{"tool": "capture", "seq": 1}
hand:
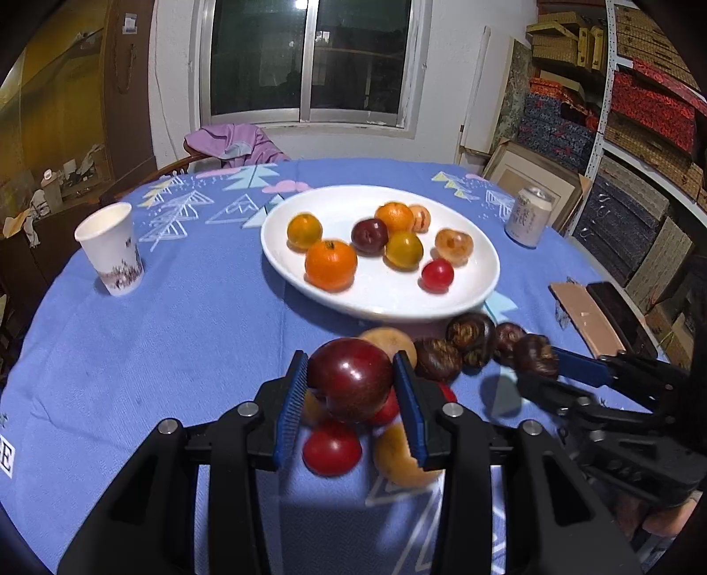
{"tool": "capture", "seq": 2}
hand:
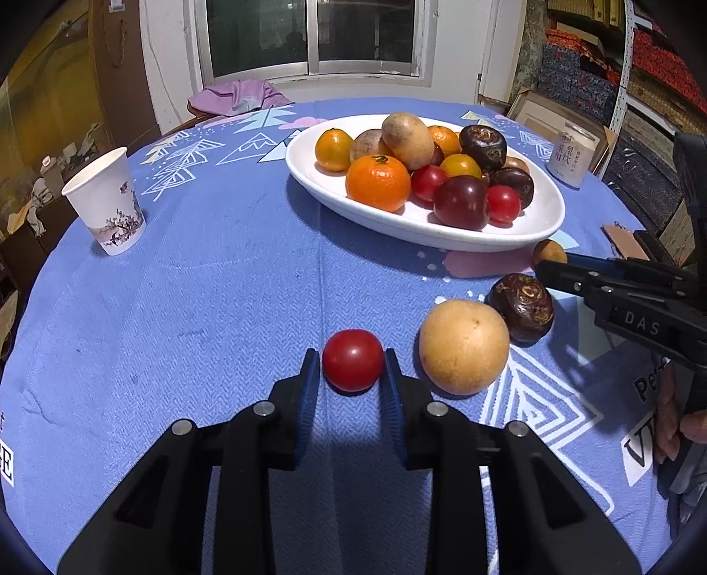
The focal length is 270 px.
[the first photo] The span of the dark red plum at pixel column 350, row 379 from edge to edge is 3.6 centimetres.
